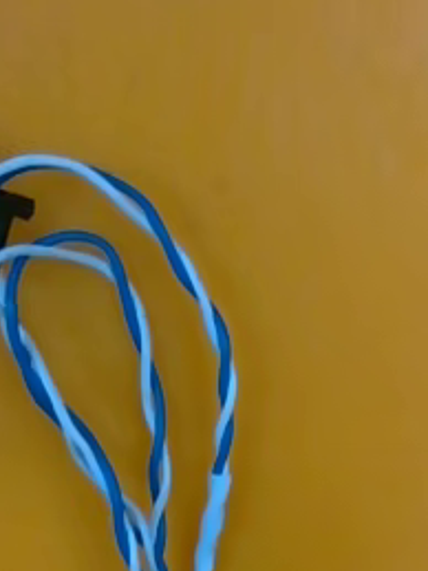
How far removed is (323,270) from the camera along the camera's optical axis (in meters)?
0.11

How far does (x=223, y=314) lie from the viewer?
0.11 metres

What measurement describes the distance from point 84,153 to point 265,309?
27mm

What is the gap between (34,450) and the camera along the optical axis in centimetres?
10.9

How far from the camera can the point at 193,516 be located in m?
0.11

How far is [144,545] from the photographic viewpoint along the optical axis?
0.10 metres

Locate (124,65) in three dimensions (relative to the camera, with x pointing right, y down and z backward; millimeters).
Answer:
(-10, -24, -103)

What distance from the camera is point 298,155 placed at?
0.10m

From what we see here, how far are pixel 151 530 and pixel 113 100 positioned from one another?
5.1cm

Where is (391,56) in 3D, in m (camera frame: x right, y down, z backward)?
(0.020, -0.025, -0.103)

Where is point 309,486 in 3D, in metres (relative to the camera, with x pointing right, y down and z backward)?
(0.012, 0.026, -0.110)

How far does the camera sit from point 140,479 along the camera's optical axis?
0.357 ft

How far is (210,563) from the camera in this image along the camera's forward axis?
0.11 m

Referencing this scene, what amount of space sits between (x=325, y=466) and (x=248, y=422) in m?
0.01

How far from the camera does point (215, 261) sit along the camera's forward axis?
106mm

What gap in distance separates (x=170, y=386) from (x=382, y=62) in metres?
0.04
